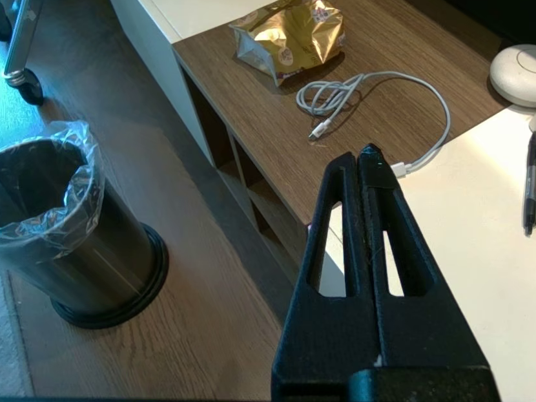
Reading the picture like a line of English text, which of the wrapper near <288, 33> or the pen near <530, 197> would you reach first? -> the wrapper
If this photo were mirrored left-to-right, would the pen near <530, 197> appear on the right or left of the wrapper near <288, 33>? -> left
